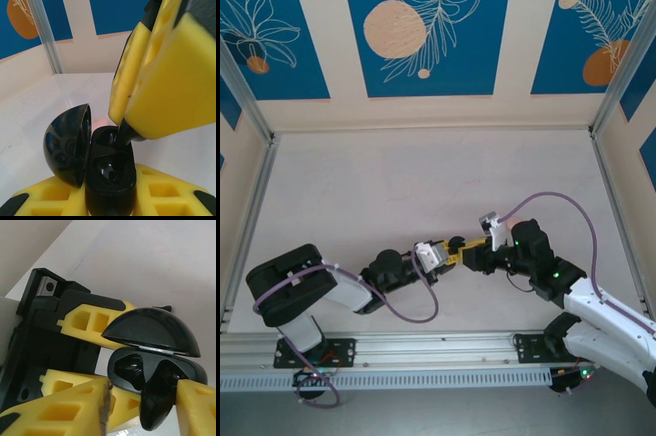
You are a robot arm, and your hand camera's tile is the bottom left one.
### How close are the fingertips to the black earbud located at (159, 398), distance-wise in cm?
1.0

